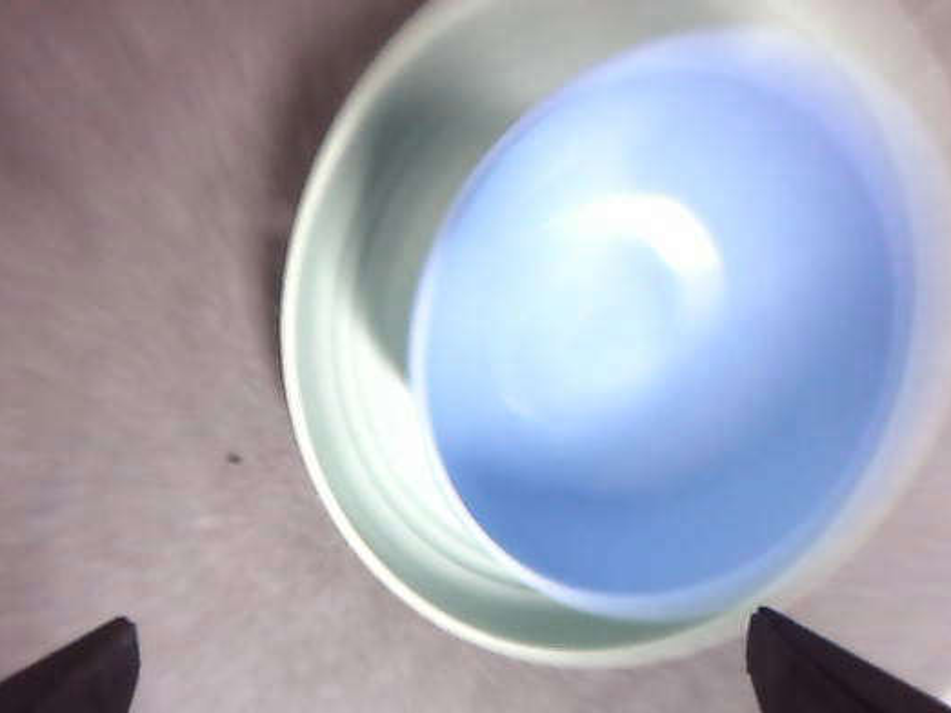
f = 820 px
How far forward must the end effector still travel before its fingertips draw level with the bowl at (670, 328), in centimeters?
About 14 centimeters.

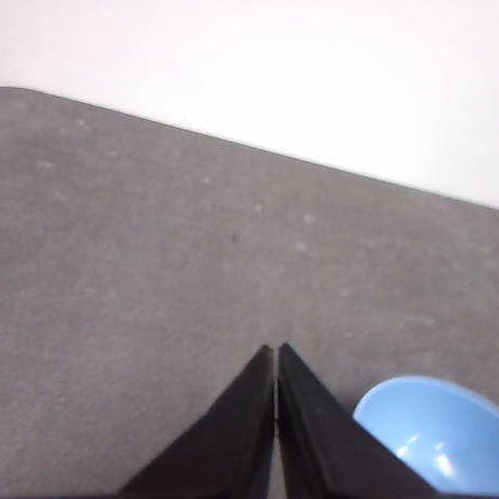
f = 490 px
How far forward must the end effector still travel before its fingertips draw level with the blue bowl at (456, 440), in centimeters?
About 16 centimeters.

